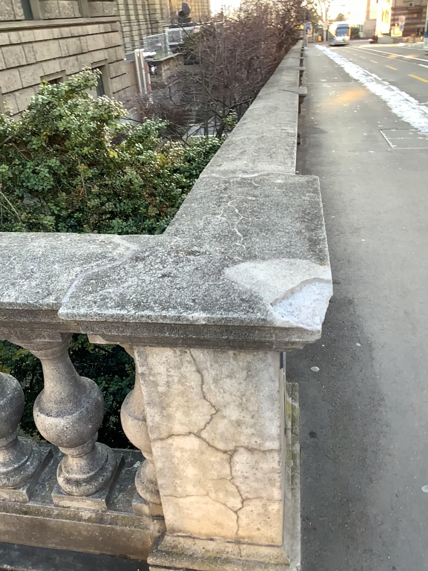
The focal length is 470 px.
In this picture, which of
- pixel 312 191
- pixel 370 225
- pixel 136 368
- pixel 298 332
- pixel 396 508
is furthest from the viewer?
pixel 370 225

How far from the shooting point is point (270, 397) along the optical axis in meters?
1.11

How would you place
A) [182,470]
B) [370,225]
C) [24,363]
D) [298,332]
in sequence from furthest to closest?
[370,225], [24,363], [182,470], [298,332]

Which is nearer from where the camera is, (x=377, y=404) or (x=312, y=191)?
(x=312, y=191)

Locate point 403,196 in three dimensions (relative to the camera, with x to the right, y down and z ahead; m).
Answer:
(1.90, -0.83, 4.70)

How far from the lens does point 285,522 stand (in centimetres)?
143

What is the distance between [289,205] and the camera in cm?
135

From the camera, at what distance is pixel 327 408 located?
212cm

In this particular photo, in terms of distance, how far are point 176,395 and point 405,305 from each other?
6.94ft

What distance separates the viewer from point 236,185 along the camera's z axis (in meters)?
1.52

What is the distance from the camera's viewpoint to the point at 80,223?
273 cm

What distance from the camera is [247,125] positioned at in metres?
2.61

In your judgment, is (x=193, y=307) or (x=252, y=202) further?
(x=252, y=202)

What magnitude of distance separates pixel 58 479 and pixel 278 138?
1674mm

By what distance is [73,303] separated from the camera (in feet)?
3.15

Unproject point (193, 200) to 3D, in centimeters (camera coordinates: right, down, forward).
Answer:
(-6, -24, 144)

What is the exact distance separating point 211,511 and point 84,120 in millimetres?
1951

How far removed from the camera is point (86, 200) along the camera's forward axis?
8.93ft

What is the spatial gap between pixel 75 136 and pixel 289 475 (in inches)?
76.6

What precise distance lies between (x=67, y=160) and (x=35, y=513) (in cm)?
186

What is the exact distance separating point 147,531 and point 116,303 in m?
0.94

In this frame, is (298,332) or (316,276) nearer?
(298,332)

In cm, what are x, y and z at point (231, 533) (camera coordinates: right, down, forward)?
(5, 74, 137)
